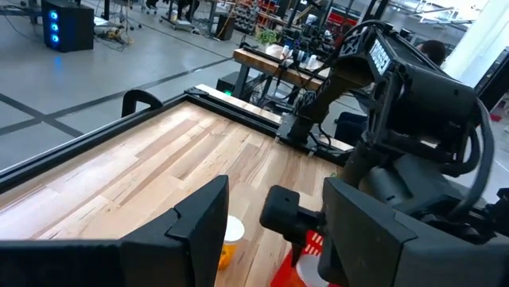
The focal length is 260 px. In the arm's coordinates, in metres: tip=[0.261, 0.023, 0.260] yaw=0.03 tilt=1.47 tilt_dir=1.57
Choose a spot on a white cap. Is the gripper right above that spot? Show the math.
White cap: pixel (234, 234)
Going straight down, the gripper lands: below the image
Gap right in the image: about 0.020 m
Gap up in the image: about 0.164 m
Image right, in the arm's axes = (cos(yaw), sin(yaw)) = (cos(0.03), sin(0.03)) = (1.000, 0.030)
Image up, in the arm's axes = (-sin(yaw), cos(yaw)) = (-0.030, 1.000)
Move = gap right * image right + gap up * image up = 0.020 * (1.000, 0.030) + 0.164 * (-0.030, 1.000) = (0.015, 0.165) m
Target = tip + move = (0.261, 0.023) + (0.015, 0.165) = (0.276, 0.188) m
Distance to move = sqrt(0.015^2 + 0.165^2) = 0.166 m
Lined up (within 0.02 m)? 0.166 >= 0.02, so no
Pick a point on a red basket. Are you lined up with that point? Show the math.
Red basket: pixel (313, 248)
Going straight down, the gripper lands: below the image
Gap right in the image: about 0.118 m
Gap up in the image: about 0.145 m
Image right, in the arm's axes = (cos(yaw), sin(yaw)) = (cos(0.03), sin(0.03)) = (1.000, 0.030)
Image up, in the arm's axes = (-sin(yaw), cos(yaw)) = (-0.030, 1.000)
Move = gap right * image right + gap up * image up = 0.118 * (1.000, 0.030) + 0.145 * (-0.030, 1.000) = (0.114, 0.149) m
Target = tip + move = (0.261, 0.023) + (0.114, 0.149) = (0.375, 0.172) m
Distance to move = sqrt(0.114^2 + 0.149^2) = 0.188 m
Lined up (within 0.02 m)? 0.188 >= 0.02, so no
